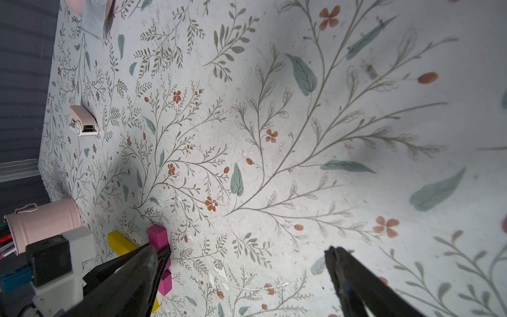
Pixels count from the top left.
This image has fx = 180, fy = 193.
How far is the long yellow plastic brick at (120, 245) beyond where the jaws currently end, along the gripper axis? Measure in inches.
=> 6.6 in
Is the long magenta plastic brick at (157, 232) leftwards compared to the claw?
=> Yes
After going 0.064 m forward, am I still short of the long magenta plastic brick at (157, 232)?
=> Yes
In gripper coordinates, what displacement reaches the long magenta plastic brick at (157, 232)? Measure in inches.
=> Left by 5.3 in, down by 4.9 in and forward by 4.9 in
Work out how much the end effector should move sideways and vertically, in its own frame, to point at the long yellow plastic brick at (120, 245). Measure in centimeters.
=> Left by 24.2 cm and down by 20.4 cm
